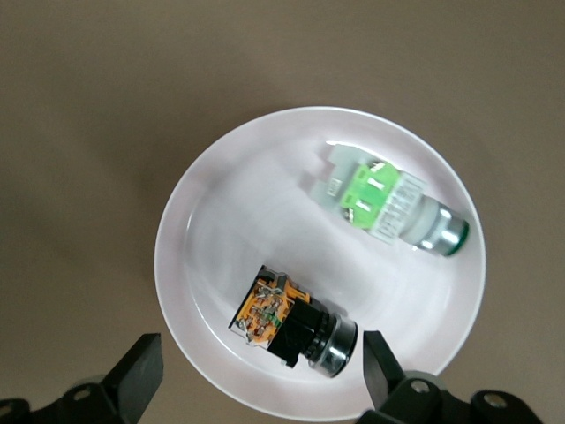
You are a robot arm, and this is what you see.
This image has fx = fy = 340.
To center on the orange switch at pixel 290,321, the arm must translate right.
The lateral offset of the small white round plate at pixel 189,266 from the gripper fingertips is 5 cm left.
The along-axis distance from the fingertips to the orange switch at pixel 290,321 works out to 2 cm.
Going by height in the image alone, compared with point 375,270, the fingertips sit lower.
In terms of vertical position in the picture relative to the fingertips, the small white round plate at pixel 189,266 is further up.
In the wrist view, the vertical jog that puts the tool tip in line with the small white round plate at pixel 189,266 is 2 cm up.
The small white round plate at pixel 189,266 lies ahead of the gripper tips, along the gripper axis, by 5 cm.
